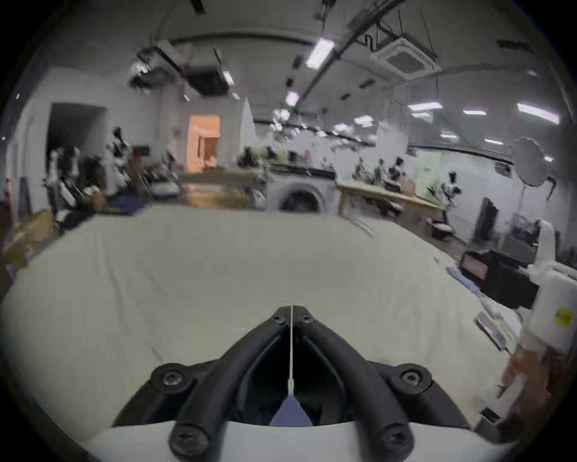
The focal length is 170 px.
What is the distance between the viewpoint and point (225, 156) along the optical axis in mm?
5425

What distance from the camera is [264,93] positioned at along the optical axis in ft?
20.615

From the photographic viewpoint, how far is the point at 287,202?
143.8 centimetres

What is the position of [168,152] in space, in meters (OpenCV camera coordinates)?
(-2.534, -1.660, 2.797)

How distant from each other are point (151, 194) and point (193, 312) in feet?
13.649

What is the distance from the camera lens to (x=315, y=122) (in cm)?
722.8

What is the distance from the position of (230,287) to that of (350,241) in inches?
20.61

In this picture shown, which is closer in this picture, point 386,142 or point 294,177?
point 294,177

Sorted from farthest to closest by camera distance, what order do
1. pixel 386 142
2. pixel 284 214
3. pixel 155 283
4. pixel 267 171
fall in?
pixel 386 142
pixel 267 171
pixel 284 214
pixel 155 283

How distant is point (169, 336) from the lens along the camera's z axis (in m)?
0.213

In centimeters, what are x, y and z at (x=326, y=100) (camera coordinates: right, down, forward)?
(187.5, -655.6, 680.7)

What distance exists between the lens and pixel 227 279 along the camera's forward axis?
38.8 centimetres

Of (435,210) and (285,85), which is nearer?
(435,210)

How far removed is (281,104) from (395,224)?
8.198 metres

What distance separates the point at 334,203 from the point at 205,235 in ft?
3.947

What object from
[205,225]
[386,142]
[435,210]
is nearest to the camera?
[205,225]

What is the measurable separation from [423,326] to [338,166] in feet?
27.240

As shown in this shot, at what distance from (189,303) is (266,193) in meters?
1.162

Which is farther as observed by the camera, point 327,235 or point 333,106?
point 333,106

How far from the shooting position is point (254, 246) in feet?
1.832

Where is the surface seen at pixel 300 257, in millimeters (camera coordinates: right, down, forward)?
(37, 83, 531)

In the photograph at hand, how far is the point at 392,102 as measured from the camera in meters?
4.557

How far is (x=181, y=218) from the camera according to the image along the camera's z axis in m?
0.700
